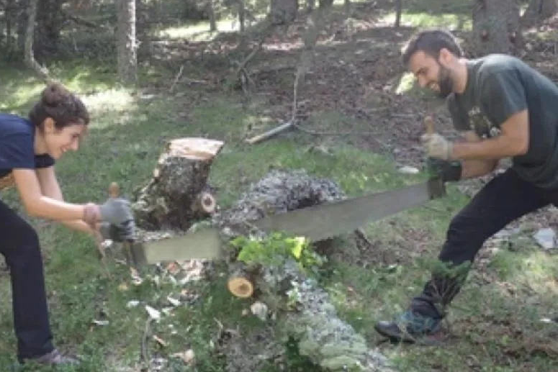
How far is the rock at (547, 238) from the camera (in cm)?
627.0
